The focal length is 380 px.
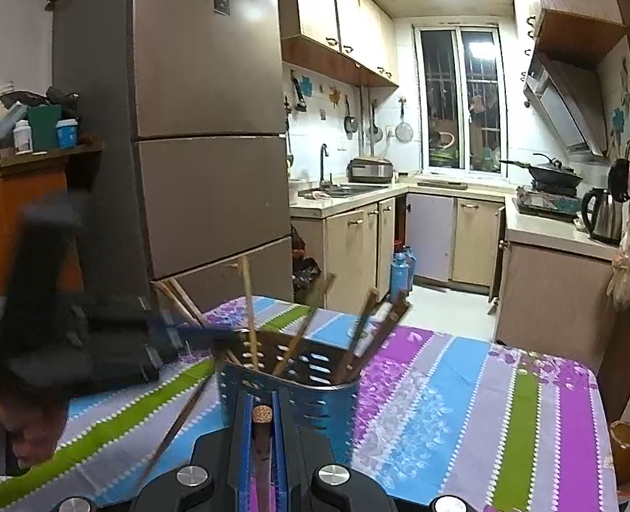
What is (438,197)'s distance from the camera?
280.8 cm

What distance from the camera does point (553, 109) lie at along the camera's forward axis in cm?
193.5

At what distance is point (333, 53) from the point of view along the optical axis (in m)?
2.060

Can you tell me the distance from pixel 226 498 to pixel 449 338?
654 millimetres

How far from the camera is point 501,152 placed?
298.3 cm

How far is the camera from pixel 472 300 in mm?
2707

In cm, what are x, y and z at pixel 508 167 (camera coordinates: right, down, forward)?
(167.9, -79.0, 293.8)

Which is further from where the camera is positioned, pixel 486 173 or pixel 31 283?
pixel 486 173

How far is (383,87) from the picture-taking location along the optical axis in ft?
10.439

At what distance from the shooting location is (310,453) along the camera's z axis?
8.3 centimetres

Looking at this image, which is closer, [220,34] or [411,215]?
[220,34]

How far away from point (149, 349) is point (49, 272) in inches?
3.23

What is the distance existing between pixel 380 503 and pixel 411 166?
135.20 inches

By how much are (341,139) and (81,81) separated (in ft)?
7.644

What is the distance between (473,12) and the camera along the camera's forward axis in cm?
256.0

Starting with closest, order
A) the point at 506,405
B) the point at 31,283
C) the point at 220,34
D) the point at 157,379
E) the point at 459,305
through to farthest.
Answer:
the point at 31,283 < the point at 157,379 < the point at 506,405 < the point at 220,34 < the point at 459,305

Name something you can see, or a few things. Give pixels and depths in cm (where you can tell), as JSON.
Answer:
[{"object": "chopstick", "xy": [264, 486]}, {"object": "blue perforated holder", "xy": [292, 393]}, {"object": "worktop", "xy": [478, 424], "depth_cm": 42.2}]

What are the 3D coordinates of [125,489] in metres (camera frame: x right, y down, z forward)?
(-0.193, 0.244, 0.308)
